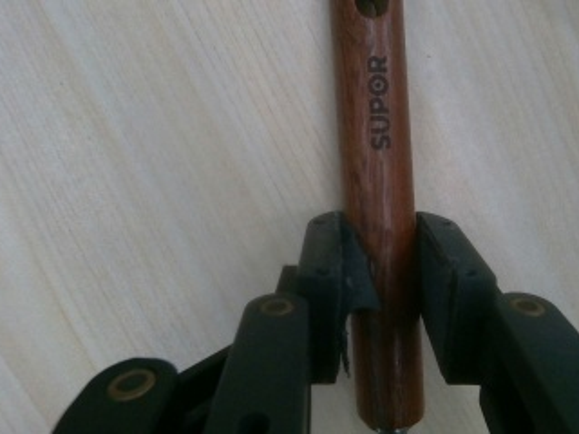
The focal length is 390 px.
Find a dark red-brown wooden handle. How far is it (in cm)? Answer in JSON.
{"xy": [366, 20], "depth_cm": 9.2}
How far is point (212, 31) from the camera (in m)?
0.110
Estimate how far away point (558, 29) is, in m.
0.113
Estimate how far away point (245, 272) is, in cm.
11.4
